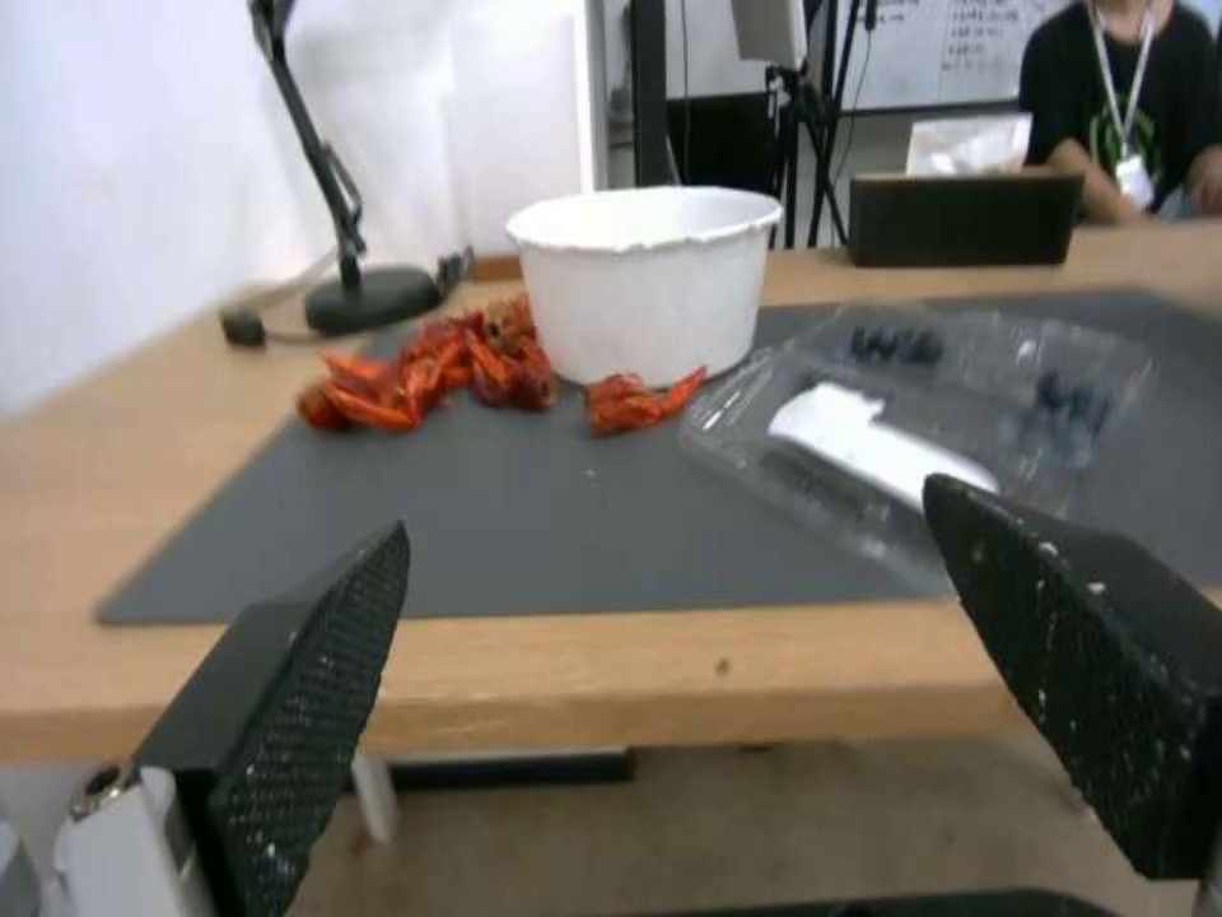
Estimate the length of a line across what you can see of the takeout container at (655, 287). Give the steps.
Physical size: about 18.0 cm
Edge pixels: (527, 287), (760, 287)
Size in pixels = 760 - 527 = 233 px
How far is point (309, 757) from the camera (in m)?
0.082
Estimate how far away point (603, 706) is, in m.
0.249
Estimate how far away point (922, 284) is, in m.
0.666
